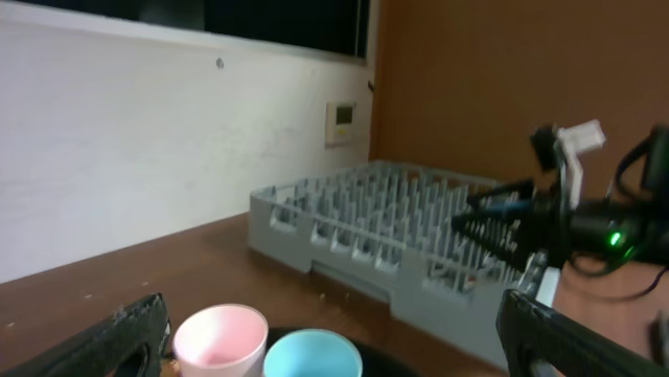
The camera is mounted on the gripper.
horizontal and vertical gripper correction for the round black tray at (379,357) (centimeters; count left and down as positive) = (-5.1, 26.9)
the round black tray depth along approach from fingertips (centimeters) = 19.1
